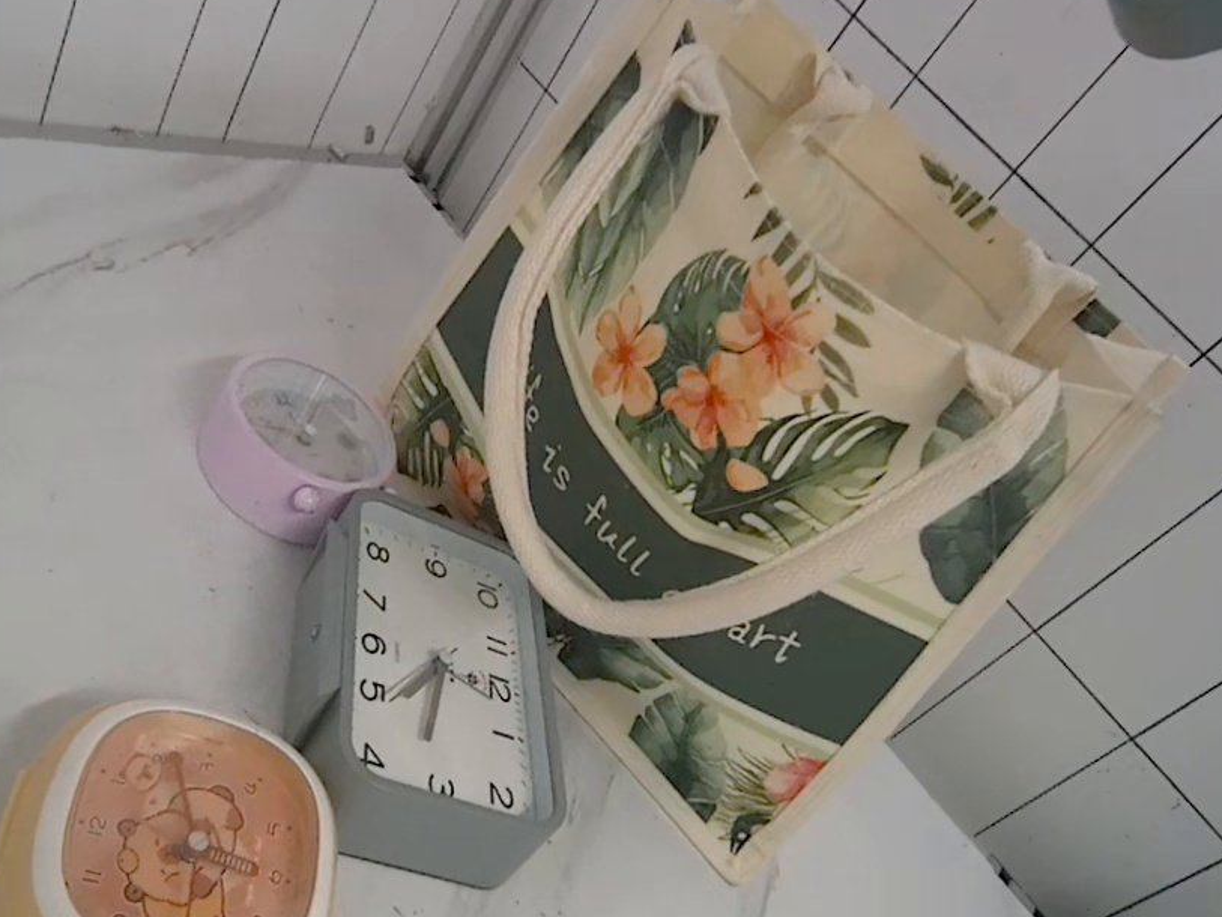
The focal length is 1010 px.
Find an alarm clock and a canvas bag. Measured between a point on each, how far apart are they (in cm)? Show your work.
Alarm clock: at (161, 878), depth ≈ 28.7 cm
Canvas bag: at (773, 396), depth ≈ 35.0 cm
Difference in the image plane ≈ 23.6 cm
Depth difference = 35.0 − 28.7 = 6.3 cm
Distance = √(difference in the image plane² + depth difference²) = √(23.6² + 6.3²) = 24.4 cm
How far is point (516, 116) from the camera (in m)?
0.784
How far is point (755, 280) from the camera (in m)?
0.341
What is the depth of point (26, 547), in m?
0.372
